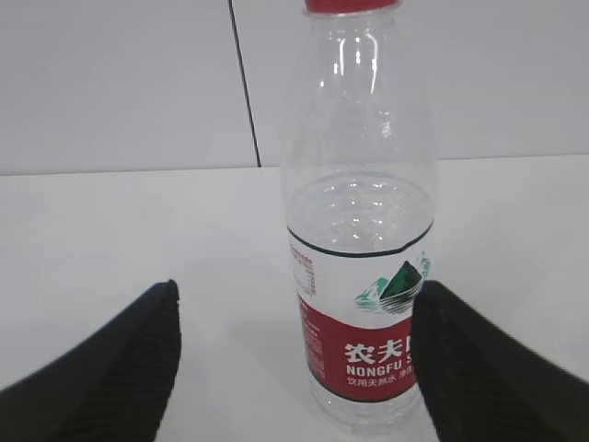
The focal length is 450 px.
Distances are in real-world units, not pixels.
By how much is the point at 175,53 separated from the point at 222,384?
0.340m

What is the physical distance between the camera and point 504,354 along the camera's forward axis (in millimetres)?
78

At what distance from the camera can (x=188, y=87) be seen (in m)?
0.495

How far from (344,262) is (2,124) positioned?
1.810ft

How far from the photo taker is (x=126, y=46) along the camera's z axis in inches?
18.83

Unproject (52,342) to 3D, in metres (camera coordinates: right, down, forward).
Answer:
(-0.182, 0.102, 0.340)

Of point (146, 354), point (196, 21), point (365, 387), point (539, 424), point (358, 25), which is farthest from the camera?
point (196, 21)

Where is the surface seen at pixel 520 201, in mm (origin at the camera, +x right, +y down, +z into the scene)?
(202, -4, 410)

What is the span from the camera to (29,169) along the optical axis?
594 mm

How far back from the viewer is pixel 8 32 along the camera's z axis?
1.602ft

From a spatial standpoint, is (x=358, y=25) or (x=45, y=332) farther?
(x=45, y=332)

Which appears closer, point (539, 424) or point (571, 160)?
point (539, 424)

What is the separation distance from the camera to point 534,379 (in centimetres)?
7.1

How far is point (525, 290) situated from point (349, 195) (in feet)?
0.728

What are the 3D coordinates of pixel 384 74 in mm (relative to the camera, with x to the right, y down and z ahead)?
(88, -132, 456)

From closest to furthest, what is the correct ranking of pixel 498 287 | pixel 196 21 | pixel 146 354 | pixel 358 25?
pixel 146 354
pixel 358 25
pixel 498 287
pixel 196 21

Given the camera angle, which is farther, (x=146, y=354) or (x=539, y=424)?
(x=146, y=354)

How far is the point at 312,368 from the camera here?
241mm

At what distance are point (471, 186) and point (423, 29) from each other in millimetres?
156

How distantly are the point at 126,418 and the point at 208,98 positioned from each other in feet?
1.483

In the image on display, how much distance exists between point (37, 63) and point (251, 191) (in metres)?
0.278

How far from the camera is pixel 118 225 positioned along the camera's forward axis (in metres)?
0.462

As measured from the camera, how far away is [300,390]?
279mm
